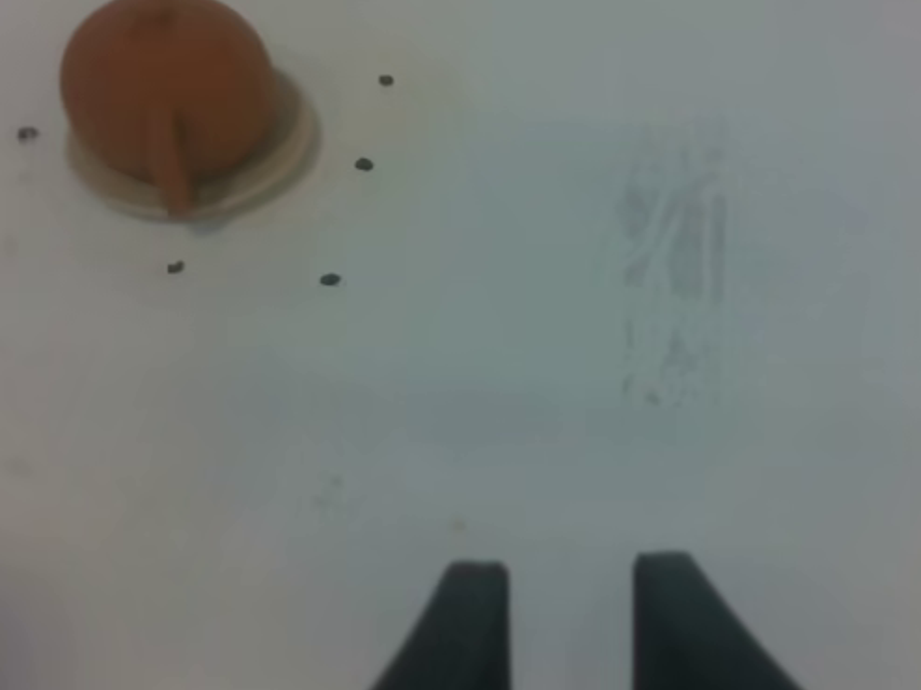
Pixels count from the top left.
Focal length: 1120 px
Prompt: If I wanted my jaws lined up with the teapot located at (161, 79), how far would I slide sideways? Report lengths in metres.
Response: Roughly 0.149 m left.

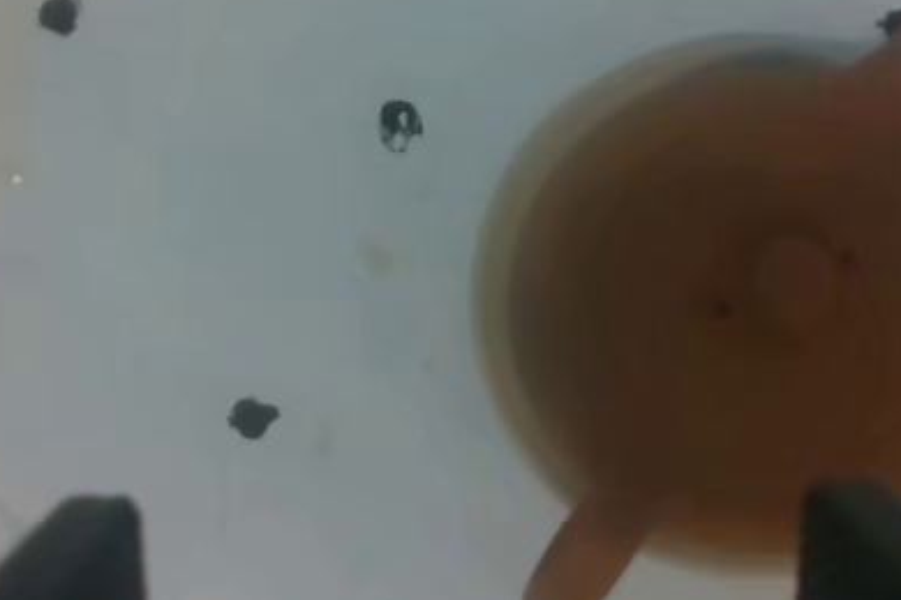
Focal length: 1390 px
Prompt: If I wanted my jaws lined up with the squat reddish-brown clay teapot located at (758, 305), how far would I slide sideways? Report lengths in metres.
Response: Roughly 0.053 m right.

